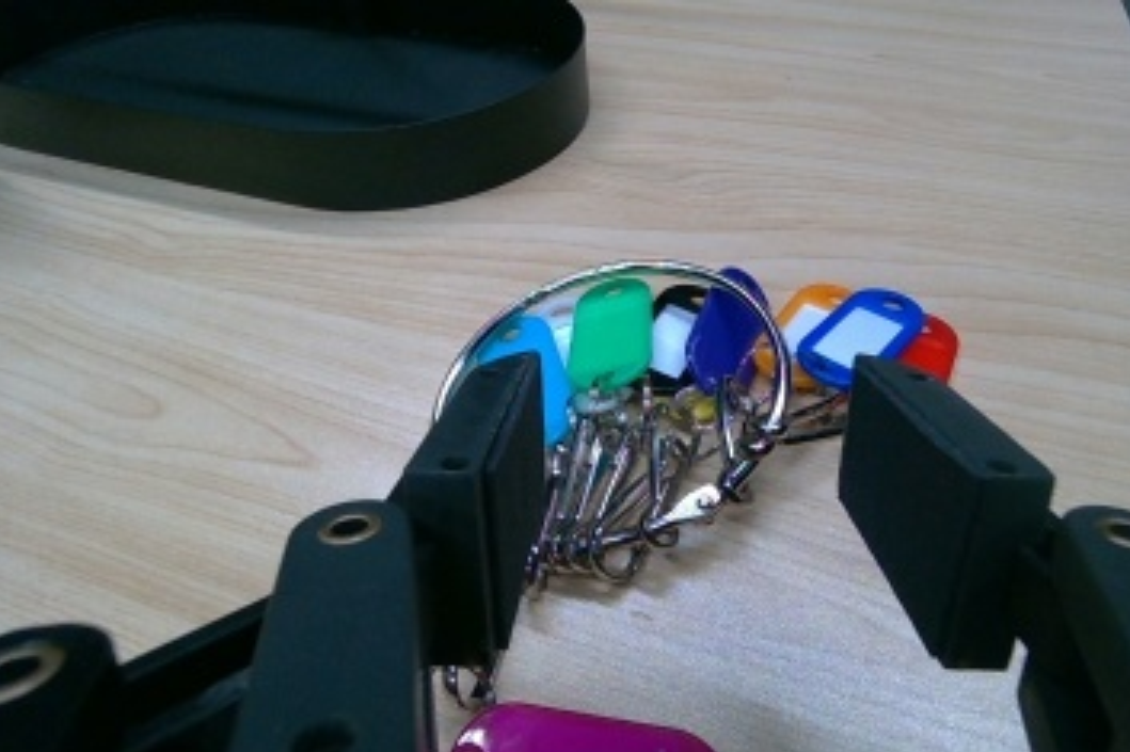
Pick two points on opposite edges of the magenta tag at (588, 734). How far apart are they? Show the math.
Real span ≈ 3.9 cm
Opposite edges: (459, 734), (693, 734)
Span in the image = 693 − 459 = 234 px
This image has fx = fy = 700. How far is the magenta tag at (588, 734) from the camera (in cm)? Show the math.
Distance from the camera = focal length × real span / span in the image = 700 × 3.9 / 234 = 11.7 cm
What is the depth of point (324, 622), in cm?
5.7
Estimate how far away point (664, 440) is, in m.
0.156
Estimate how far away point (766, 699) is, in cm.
12.8
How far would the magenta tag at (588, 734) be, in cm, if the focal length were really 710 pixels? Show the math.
Distance from the camera = focal length × real span / span in the image = 710 × 3.9 / 234 = 11.8 cm
